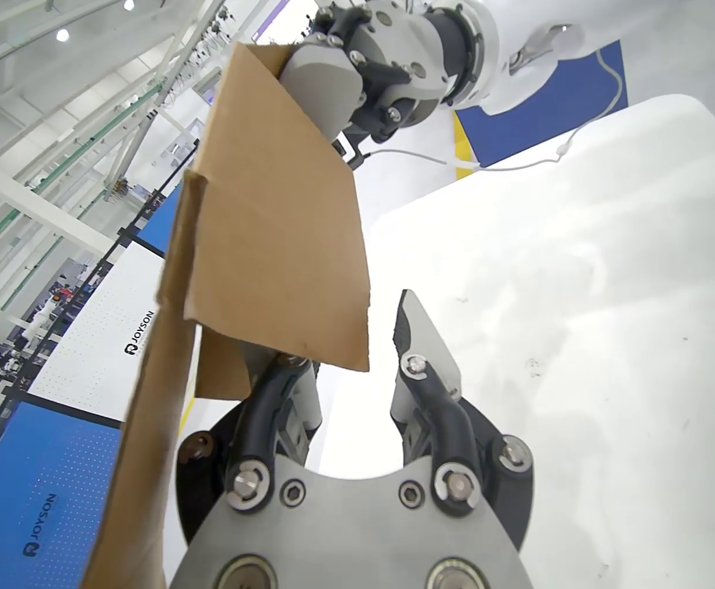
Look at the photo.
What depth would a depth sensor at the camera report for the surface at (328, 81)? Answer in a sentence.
It's 13.9 cm away.

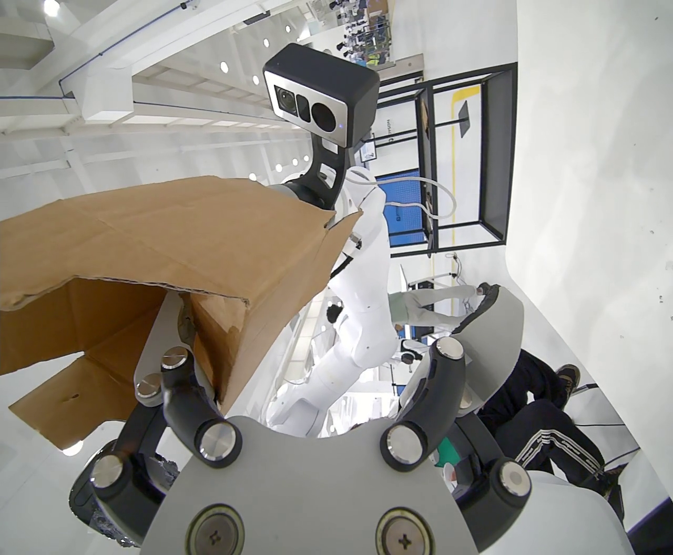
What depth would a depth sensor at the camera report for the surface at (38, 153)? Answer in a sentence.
It's 253.9 cm away.

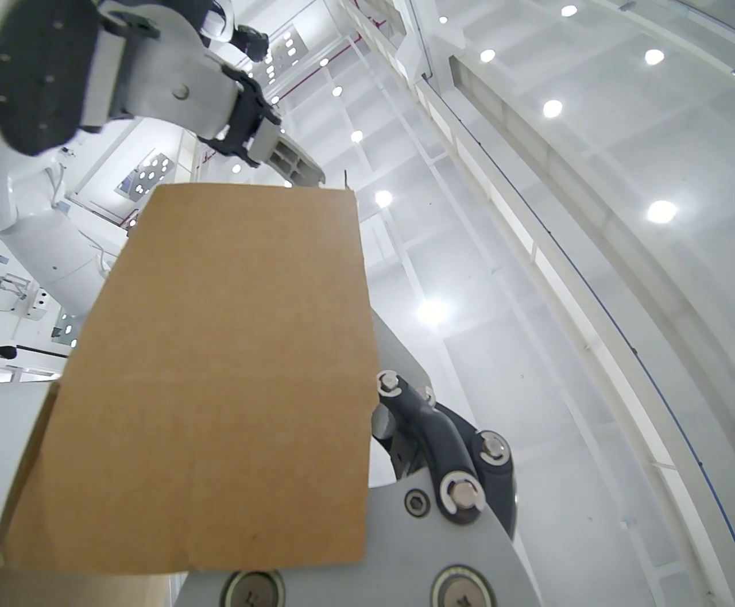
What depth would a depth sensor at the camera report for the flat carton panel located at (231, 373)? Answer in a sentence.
It's 6.2 cm away.

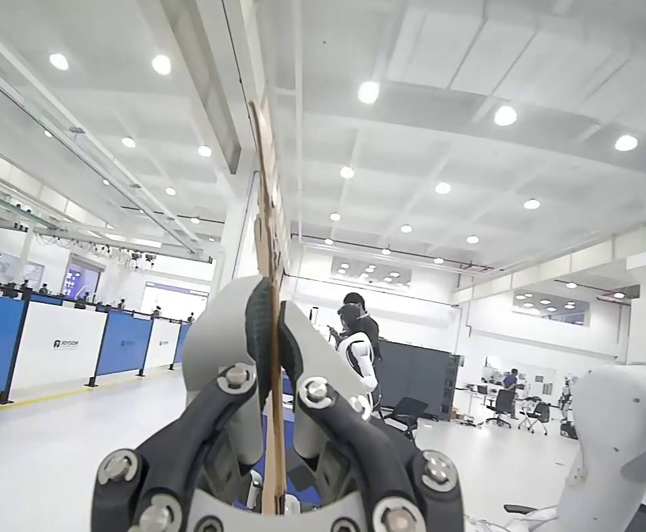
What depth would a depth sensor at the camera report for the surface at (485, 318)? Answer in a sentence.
It's 691.6 cm away.

